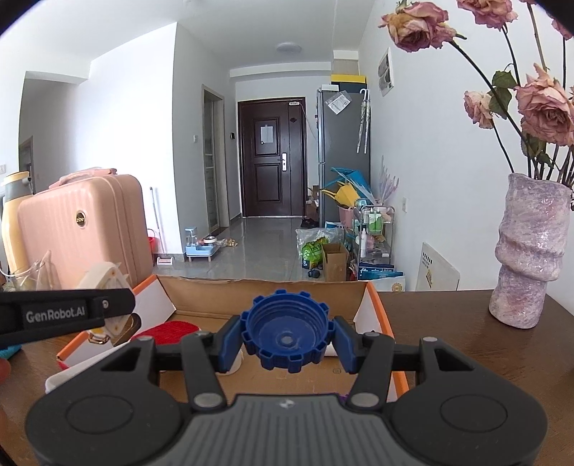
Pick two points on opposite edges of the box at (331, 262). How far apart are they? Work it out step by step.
Physical size ≈ 19.6 cm
Edge pixels: (323, 263), (347, 262)
Apparent size = √((347 − 323)² + (263 − 262)²) = 24 px
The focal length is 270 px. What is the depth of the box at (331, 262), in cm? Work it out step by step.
Depth = focal length × physical size ÷ apparent size = 270 × 19.6 ÷ 24 = 220.5 cm
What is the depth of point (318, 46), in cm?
277.5
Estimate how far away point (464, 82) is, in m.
0.667
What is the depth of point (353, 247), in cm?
209.3
